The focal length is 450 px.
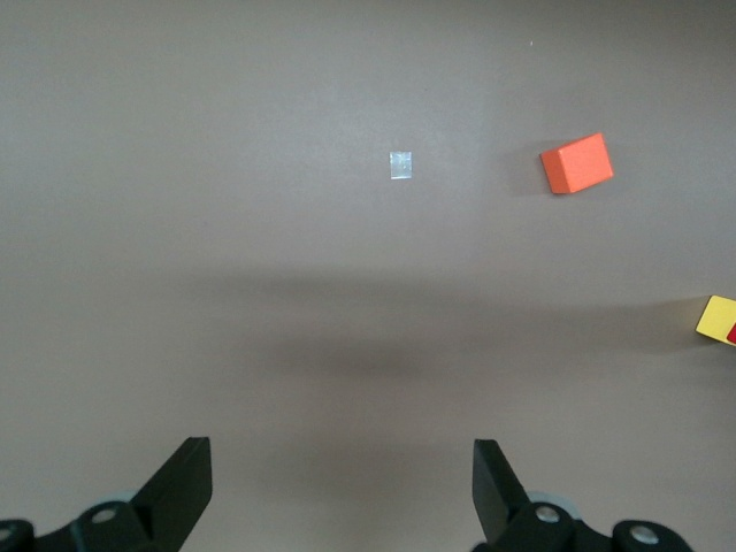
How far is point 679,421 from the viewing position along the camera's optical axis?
0.582 m

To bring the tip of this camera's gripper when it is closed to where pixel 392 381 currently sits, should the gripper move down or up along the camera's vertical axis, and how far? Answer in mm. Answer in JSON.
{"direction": "down", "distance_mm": 63}

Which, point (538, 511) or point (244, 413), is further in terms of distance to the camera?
point (244, 413)

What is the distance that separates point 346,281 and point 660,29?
1.469ft

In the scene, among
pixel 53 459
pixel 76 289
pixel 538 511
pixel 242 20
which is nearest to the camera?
pixel 538 511

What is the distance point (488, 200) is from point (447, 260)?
3.28 inches

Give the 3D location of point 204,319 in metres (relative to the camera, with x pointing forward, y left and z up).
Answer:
(0.533, 0.201, -0.046)

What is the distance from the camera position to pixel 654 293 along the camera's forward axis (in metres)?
0.547

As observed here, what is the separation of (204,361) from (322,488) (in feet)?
0.741

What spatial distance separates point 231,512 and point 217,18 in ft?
1.953

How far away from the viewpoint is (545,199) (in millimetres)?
520

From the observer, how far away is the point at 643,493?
1.968ft

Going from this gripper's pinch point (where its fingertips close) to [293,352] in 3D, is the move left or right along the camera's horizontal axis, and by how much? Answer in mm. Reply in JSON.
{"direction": "left", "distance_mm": 85}

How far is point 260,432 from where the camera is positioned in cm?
56.3

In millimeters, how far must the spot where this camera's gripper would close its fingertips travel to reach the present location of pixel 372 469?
453

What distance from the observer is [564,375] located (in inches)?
22.16

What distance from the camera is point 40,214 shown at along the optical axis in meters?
0.503

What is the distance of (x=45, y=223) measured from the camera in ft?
1.656

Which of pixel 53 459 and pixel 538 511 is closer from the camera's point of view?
pixel 538 511

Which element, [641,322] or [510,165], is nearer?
[510,165]

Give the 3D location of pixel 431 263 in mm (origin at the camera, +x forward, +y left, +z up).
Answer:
(530, -71, 20)

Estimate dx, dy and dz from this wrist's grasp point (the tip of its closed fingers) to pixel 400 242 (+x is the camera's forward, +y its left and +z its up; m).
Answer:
(0.359, -0.044, 0.108)

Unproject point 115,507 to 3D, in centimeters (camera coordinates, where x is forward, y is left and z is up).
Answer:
(10.6, 6.2, -5.5)

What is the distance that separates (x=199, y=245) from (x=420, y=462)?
388 mm

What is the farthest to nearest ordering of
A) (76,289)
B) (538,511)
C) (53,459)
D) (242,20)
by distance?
(53,459)
(76,289)
(242,20)
(538,511)

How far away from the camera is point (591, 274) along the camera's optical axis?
1.771 feet

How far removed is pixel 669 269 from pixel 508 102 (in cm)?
28.6
